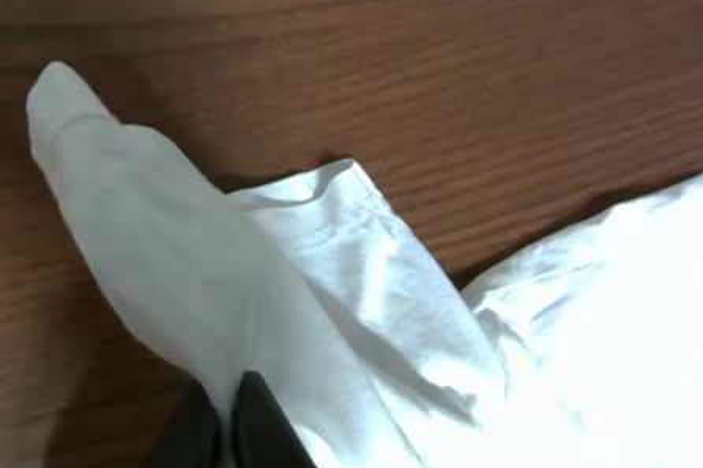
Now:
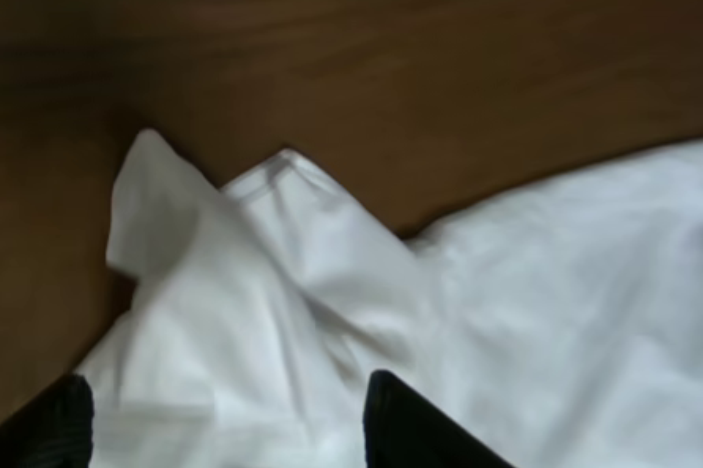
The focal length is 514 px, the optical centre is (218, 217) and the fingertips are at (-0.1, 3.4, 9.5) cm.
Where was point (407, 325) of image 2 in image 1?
[481, 383]
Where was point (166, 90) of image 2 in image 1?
[176, 81]
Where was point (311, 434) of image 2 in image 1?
out of view
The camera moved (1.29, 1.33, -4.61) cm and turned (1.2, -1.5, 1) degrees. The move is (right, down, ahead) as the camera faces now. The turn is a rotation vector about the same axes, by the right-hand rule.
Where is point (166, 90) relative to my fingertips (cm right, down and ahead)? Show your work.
In image 1: (176, 81)
Lens distortion: small
Without the rotation = (176, 81) rotated by (-1.2, 1.5, -1) degrees = (187, 93)
Parallax in x = 187 - 166 = 21 px
Pixels from centre = 187 - 218 = -31 px
Depth = (focal length × move right - pixels from centre × move ahead) / parallax = (514 × 1.29 - (-31) × (-4.61)) / 21 = (663.06 - 142.91) / 21 = 520.15 / 21 = 24.8 cm
Right of the camera = (x - centre x) × depth / focal length = (166 - 218) × 24.8 / 514 = -2.5 cm
Down from the camera = (y - centre y) × depth / focal length = (90 - 217) × 24.8 / 514 = -6.1 cm
From the fingertips = (right, down, depth) - fingertips = (-2.5, -6.1, 24.8) - (-0.1, 3.4, 9.5) = (-2.4, -9.5, 15.3) cm
Would the fingertips close on that exact spot? no
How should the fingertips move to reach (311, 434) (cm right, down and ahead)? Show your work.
In image 1: out of view, so can't triangulate
Estimated depth ≈ 21.4 cm
Right of the camera = (x - centre x) × depth / focal length = (311 - 218) × 21.4 / 514 = 3.9 cm
Down from the camera = (y - centre y) × depth / focal length = (434 - 217) × 21.4 / 514 = 9.0 cm
From the fingertips = (right, down, depth) - fingertips = (3.9, 9.0, 21.4) - (-0.1, 3.4, 9.5) = (4.0, 5.6, 11.9) cm
Would the fingertips close on that exact spot? no
